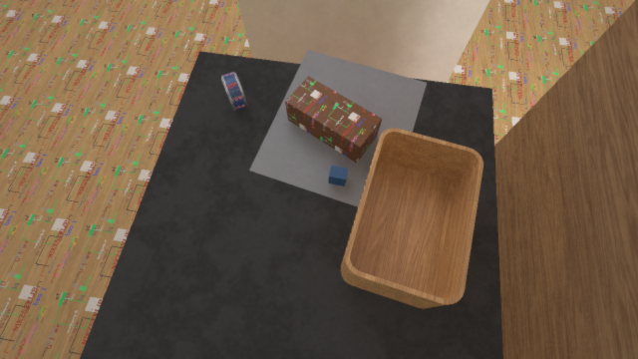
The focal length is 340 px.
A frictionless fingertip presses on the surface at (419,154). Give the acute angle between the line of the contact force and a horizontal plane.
about 0°
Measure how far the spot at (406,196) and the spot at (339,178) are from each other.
about 15.0cm
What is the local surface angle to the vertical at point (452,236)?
about 0°
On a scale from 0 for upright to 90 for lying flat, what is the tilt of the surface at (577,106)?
about 0°
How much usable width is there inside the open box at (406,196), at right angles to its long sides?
about 17.7cm
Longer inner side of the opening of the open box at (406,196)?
about 27.0cm
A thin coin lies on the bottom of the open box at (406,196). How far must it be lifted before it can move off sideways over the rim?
about 12.8cm
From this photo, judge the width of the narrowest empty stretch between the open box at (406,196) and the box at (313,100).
about 2.9cm
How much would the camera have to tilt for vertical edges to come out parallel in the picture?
about 67°
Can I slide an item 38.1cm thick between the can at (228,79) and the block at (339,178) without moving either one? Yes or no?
no
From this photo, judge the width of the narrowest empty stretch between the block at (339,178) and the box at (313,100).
about 3.8cm
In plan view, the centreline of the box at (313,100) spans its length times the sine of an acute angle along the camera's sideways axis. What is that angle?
about 53°
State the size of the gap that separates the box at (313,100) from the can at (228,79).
about 9.5cm
